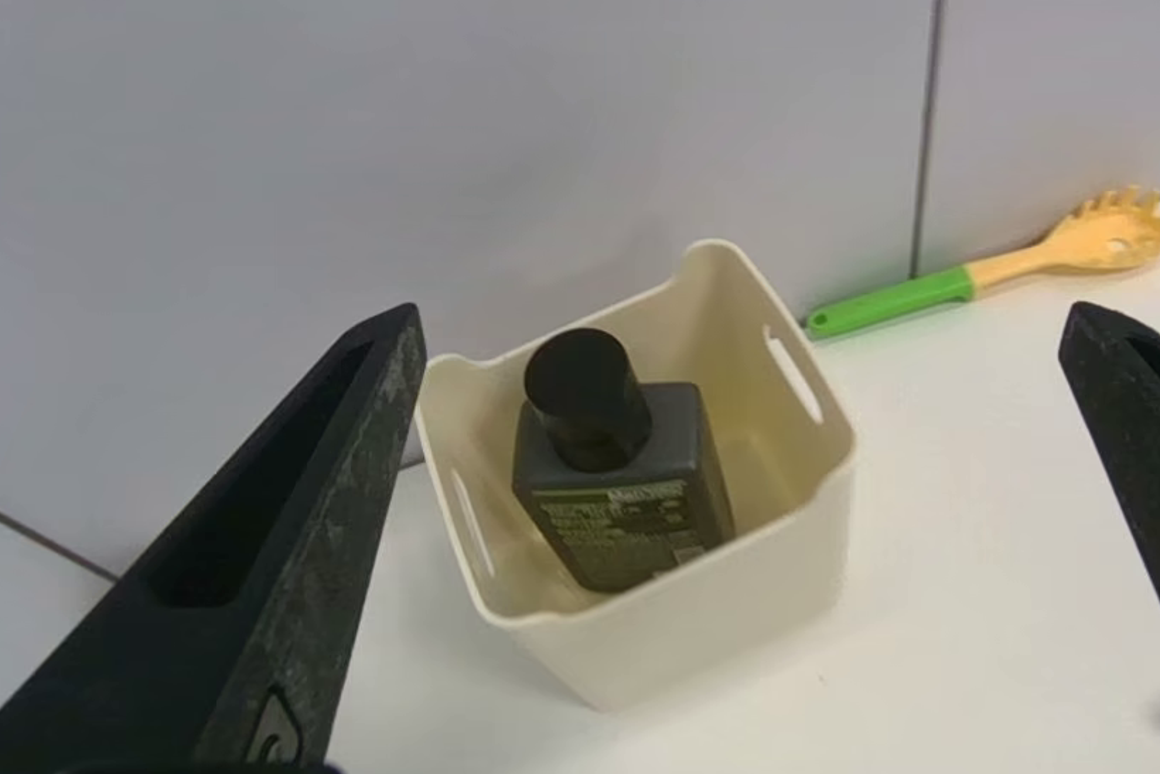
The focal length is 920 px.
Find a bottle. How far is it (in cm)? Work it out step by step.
Location: (616, 460)
Endpoints: (512, 485), (709, 428)
Size in the image = √((709 − 512)² + (485 − 428)²) = 205 px
True size ≈ 6.6 cm
Depth = focal length × true size ÷ size in the image = 920 × 6.6 ÷ 205 = 29.6 cm
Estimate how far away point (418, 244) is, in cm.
32.8
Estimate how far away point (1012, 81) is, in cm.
35.4
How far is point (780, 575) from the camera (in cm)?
29.7
